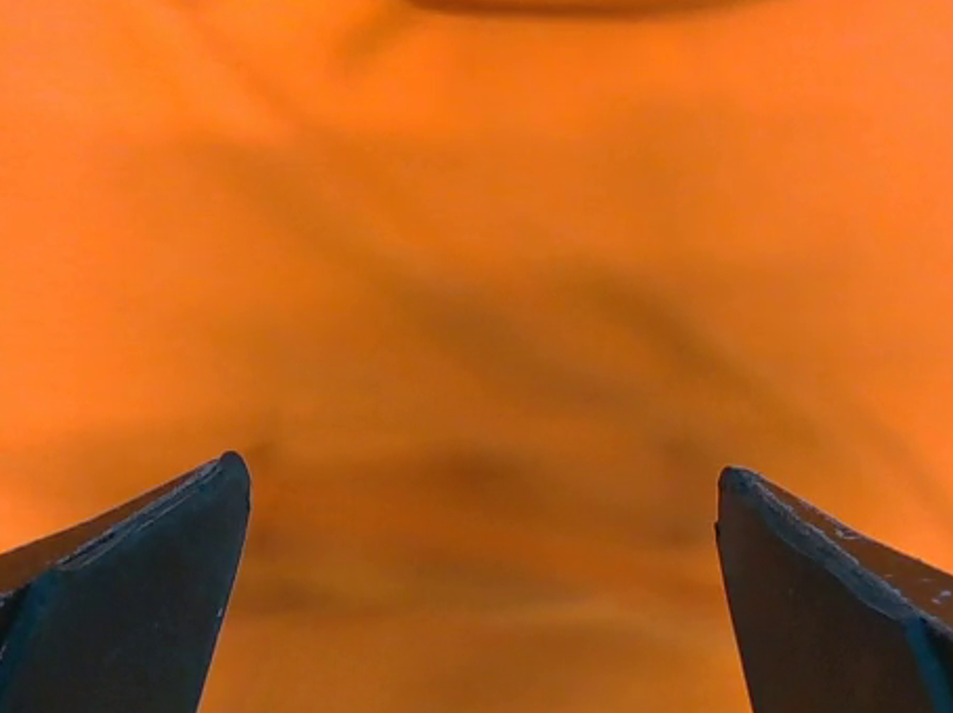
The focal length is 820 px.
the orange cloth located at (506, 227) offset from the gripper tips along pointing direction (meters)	0.060
